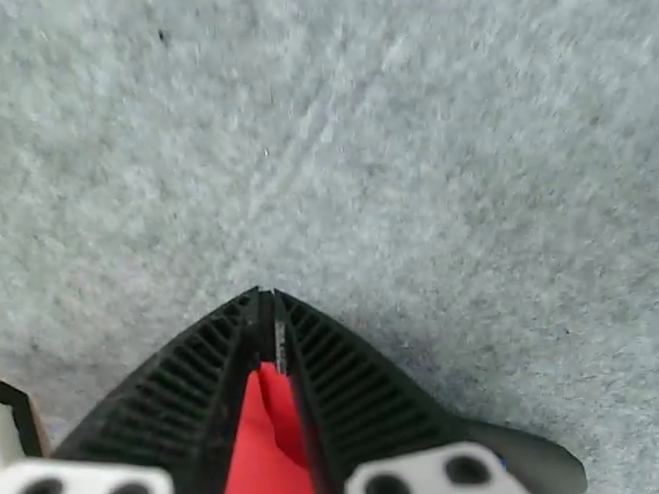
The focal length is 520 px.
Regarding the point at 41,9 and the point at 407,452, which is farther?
the point at 41,9

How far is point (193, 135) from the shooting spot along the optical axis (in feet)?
0.60

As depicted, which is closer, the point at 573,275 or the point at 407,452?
the point at 407,452

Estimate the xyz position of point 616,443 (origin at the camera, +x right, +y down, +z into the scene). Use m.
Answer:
(0.127, 0.087, 0.239)

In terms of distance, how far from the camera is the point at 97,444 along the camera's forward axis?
82 millimetres

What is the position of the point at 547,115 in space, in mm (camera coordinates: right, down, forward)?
(71, -43, 174)

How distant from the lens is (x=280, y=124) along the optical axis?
18.1cm

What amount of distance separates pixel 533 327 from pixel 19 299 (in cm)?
20.8

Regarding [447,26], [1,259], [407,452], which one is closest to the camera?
[407,452]

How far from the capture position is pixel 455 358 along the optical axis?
0.722ft

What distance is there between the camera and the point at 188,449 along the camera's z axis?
83 millimetres

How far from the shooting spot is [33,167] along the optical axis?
0.616ft

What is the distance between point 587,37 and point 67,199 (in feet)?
0.61

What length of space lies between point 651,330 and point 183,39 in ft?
0.67

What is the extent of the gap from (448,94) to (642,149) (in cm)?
6.8

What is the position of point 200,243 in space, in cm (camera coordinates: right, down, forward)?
(-5.0, -0.1, 20.1)

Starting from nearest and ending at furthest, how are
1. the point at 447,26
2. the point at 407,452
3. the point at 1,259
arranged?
the point at 407,452
the point at 447,26
the point at 1,259

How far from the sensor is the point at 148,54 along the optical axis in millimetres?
171

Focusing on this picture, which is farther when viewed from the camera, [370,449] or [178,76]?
[178,76]

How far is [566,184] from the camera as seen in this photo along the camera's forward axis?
0.18 m

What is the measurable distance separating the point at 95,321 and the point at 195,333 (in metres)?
0.13

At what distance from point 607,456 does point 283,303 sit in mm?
196

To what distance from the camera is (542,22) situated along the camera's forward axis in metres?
0.16
